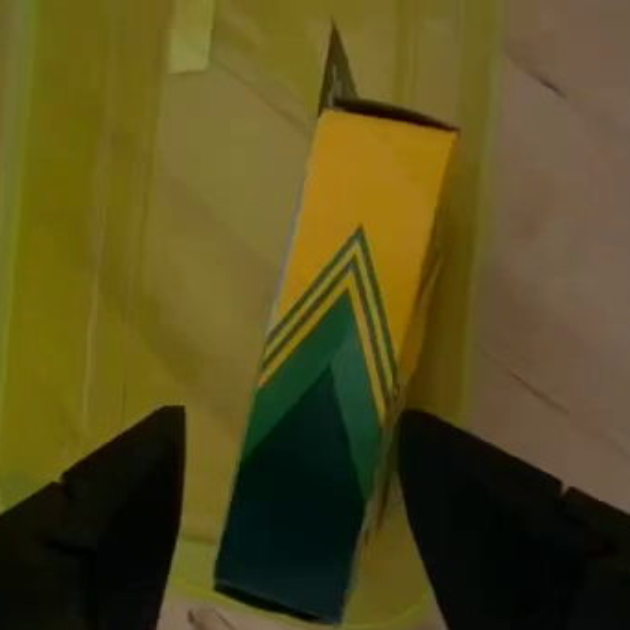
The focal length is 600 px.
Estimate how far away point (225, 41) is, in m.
0.20
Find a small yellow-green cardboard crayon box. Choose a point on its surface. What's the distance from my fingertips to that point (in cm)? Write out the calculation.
Where the fingertips would meet: at (305, 442), depth ≈ 11.0 cm
Small yellow-green cardboard crayon box: at (345, 338), depth ≈ 9.6 cm
Ahead = object depth - fingertip depth = 9.6 - 11.0 = -1.4 cm
Right of the fingertips ≈ 0.5 cm
Down from the fingertips ≈ -1.9 cm
Distance = √(ahead² + right² + down²) = √((-1.4)² + 0.5² + (-1.9)²) = 2.4 cm
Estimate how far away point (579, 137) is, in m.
0.17
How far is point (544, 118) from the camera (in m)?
0.17
